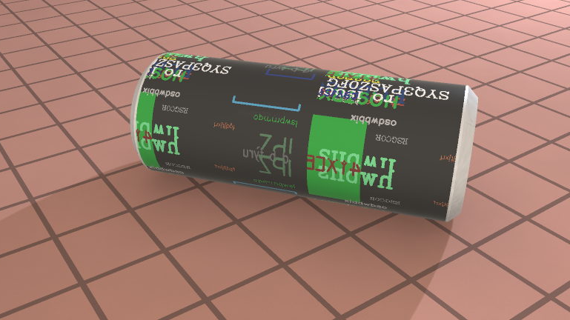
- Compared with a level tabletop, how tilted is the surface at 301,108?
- 43 degrees
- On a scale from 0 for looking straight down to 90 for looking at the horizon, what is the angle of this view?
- 59 degrees
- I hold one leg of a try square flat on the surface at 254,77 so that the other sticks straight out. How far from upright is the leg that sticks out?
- 16 degrees
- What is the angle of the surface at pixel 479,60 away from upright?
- 90 degrees
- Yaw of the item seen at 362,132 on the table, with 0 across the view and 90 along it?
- 17 degrees
